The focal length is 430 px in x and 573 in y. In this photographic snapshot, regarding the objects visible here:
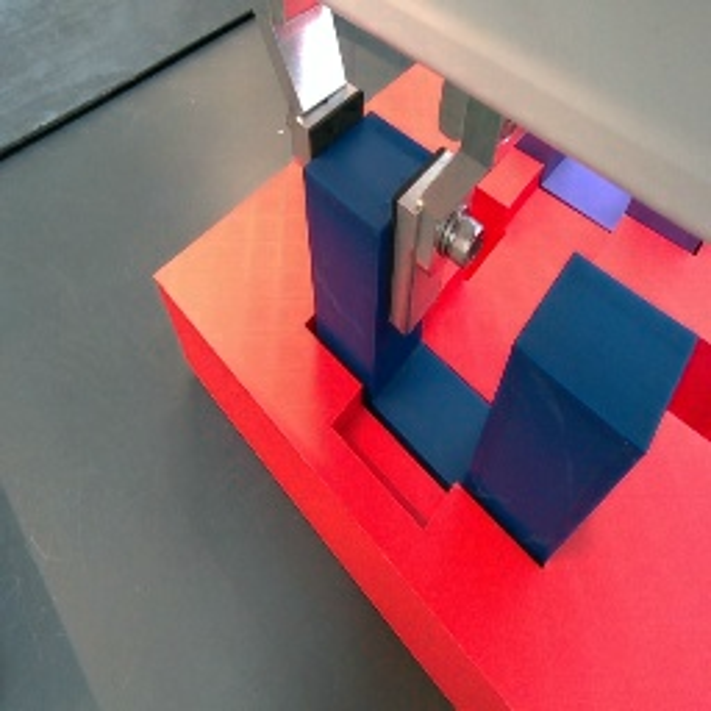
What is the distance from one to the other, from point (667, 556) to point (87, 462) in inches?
9.13

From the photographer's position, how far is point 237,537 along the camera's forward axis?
0.187 meters

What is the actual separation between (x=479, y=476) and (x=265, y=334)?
8.8 cm

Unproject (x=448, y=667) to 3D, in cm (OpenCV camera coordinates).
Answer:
(3.2, 7.5, 13.8)

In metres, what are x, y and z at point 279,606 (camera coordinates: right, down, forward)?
(-0.028, 0.076, 0.174)

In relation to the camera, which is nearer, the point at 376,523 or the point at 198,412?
the point at 376,523

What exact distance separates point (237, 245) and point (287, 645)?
12.6cm

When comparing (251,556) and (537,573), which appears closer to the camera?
(537,573)

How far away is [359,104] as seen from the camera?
5.35 inches

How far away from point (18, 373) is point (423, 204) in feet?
0.753

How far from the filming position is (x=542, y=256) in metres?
0.200

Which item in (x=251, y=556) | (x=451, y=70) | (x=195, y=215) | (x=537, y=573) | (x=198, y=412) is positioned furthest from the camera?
(x=195, y=215)

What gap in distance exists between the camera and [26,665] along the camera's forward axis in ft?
0.545

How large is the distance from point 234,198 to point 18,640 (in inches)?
8.22

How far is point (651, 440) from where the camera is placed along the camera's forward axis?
0.088 metres

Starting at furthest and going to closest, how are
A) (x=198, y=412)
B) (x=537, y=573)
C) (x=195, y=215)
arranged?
(x=195, y=215) > (x=198, y=412) > (x=537, y=573)

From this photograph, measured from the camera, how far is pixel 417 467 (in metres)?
0.156

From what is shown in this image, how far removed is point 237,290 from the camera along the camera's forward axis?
0.591 feet

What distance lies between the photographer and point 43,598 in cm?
17.7

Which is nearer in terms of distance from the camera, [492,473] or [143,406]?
[492,473]

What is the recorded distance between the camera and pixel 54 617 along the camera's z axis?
0.569 feet

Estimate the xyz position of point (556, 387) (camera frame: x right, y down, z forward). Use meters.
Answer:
(0.047, 0.005, 0.097)

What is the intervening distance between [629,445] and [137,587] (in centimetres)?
18.0
